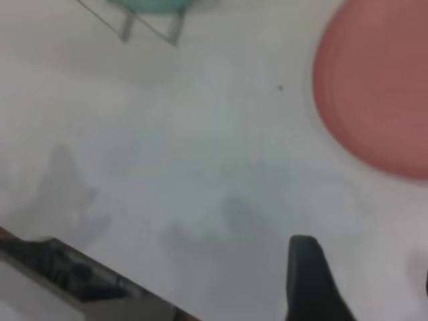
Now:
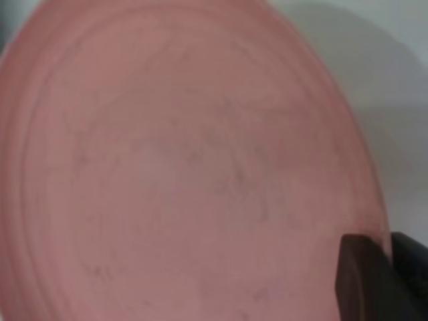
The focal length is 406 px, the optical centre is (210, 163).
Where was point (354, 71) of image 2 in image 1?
out of view
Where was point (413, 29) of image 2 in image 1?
out of view
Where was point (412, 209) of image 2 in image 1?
out of view
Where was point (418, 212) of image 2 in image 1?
out of view
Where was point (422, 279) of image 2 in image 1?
on the gripper
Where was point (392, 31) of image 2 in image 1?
out of view
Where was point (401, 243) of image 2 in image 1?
on the gripper
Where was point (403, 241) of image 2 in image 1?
on the gripper
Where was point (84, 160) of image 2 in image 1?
out of view
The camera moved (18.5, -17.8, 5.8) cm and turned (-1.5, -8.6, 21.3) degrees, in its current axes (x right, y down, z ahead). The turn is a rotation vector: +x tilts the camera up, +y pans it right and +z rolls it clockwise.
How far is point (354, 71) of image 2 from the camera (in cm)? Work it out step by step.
In image 1: out of view, so can't triangulate
Depth by eye ≈ 18.7 cm
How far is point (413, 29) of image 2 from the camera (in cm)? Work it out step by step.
In image 1: out of view, so can't triangulate
Depth by eye ≈ 17.0 cm
